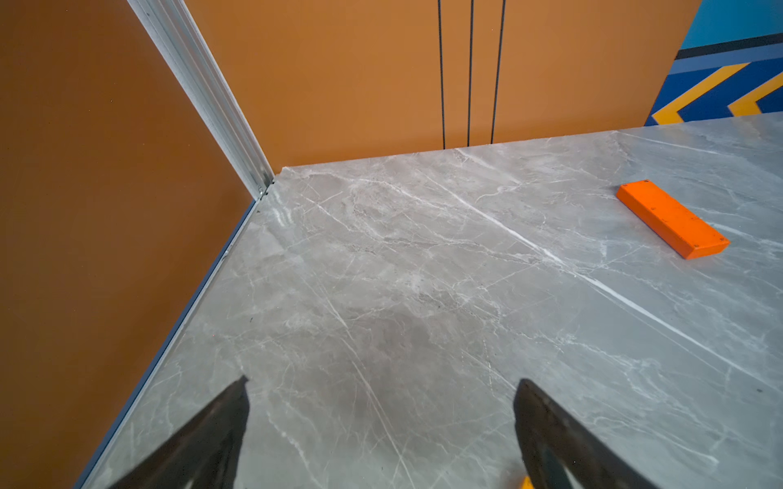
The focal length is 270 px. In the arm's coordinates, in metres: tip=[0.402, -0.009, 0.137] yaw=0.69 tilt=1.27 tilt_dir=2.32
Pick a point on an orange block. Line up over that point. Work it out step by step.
Orange block: at (689, 235)
Going straight down, the gripper lands at: (417, 465)
Error right in the picture ~ 0.252 m
Error up in the picture ~ 0.140 m
Picture right, in the arm's axes = (cos(yaw), sin(yaw)) = (cos(0.69), sin(0.69)) = (0.771, 0.637)
Picture up, in the arm's axes = (-sin(yaw), cos(yaw)) = (-0.637, 0.771)
Move = error right * picture right + error up * picture up = 0.252 * (0.771, 0.637) + 0.140 * (-0.637, 0.771) = (0.105, 0.268) m
New position = tip + move = (0.402, -0.009) + (0.105, 0.268) = (0.507, 0.259) m
Length of the move = sqrt(0.105**2 + 0.268**2) = 0.288 m
Lined up already (within 0.02 m)? 0.288 >= 0.02, so no
